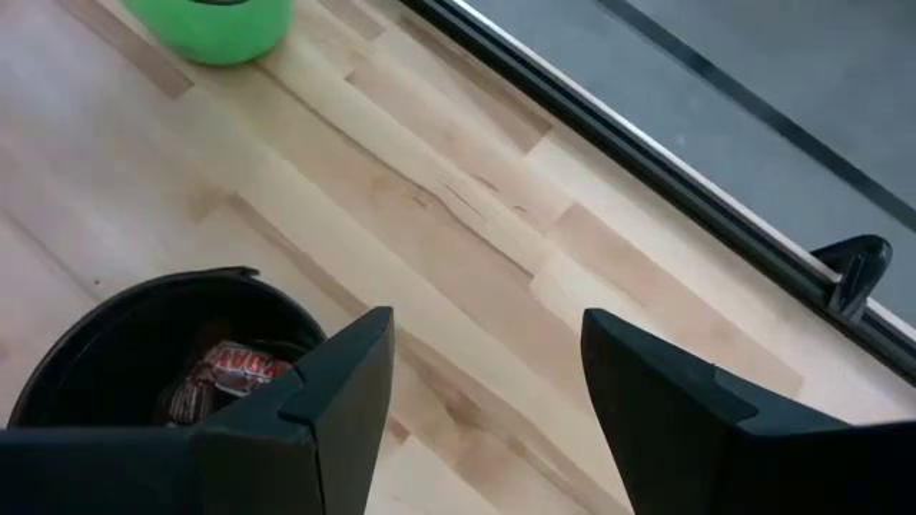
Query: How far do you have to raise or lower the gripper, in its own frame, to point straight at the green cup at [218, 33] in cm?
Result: 8.8 centimetres up.
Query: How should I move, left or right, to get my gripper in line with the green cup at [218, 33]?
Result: Left.
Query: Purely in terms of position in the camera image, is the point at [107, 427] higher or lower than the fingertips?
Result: Lower.
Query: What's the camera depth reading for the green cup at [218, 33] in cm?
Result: About 34.0 centimetres.
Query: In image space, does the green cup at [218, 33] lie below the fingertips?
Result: No.
